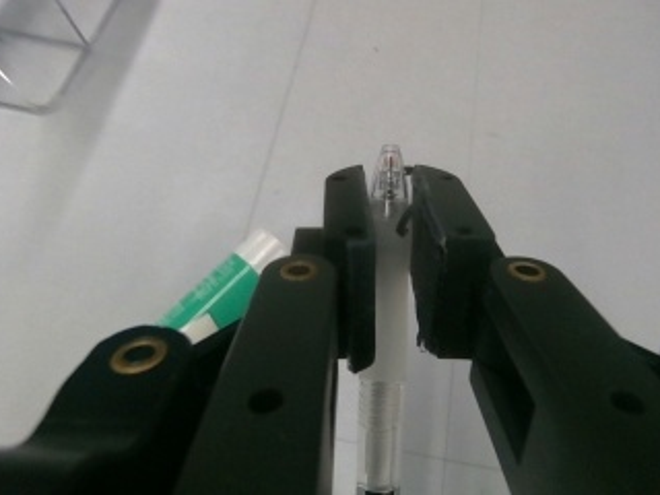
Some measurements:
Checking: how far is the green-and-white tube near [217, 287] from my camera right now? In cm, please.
approximately 15.9 centimeters
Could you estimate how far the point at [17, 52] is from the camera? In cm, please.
approximately 23.6 centimeters
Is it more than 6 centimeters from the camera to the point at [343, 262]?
yes
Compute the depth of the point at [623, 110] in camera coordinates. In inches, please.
approximately 8.3 inches
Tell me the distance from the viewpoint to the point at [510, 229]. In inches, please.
approximately 7.4 inches
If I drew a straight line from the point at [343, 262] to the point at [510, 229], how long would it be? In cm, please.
approximately 13.2 centimeters
